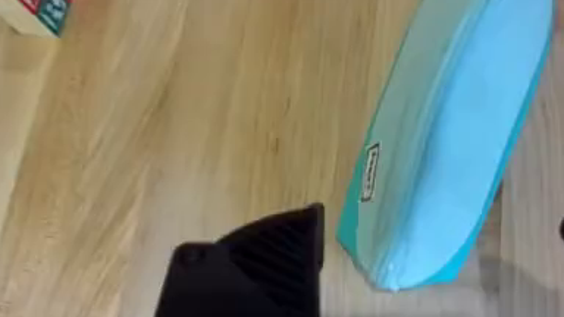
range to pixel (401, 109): 0.265m.
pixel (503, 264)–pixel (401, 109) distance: 0.121m.
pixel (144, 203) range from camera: 0.355m.
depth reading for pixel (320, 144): 0.351m.
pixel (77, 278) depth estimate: 0.343m.
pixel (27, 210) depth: 0.366m.
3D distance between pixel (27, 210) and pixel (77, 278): 0.060m.
